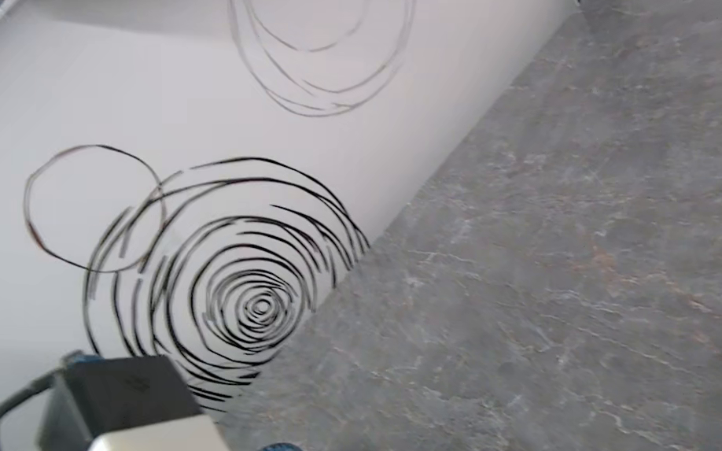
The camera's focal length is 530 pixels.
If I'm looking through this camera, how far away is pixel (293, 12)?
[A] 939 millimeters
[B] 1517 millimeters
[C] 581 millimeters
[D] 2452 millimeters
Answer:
[C] 581 millimeters
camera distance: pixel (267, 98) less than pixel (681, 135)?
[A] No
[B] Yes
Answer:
[A] No
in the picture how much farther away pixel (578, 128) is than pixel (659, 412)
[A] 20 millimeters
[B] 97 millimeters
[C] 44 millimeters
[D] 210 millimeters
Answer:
[D] 210 millimeters
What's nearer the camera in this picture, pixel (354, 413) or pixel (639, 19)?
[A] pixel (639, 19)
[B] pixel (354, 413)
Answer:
[B] pixel (354, 413)
